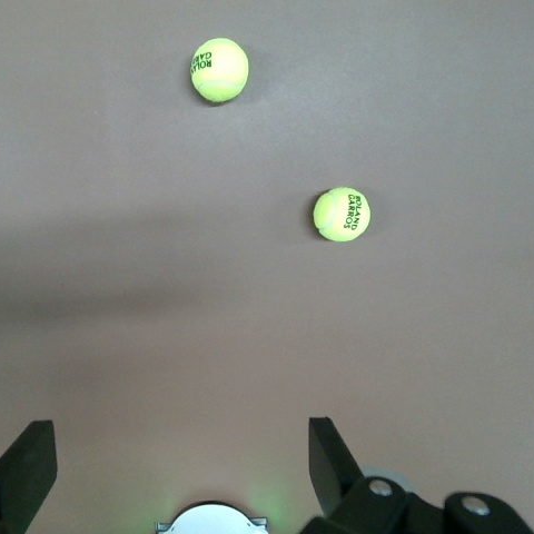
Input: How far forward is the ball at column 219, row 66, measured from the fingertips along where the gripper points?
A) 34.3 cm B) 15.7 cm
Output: A
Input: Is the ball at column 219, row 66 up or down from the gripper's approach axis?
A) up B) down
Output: A
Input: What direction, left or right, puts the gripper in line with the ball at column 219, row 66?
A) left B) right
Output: B
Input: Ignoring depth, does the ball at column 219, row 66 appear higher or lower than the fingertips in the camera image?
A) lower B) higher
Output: B
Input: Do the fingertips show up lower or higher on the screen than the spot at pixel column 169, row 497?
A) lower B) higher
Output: B
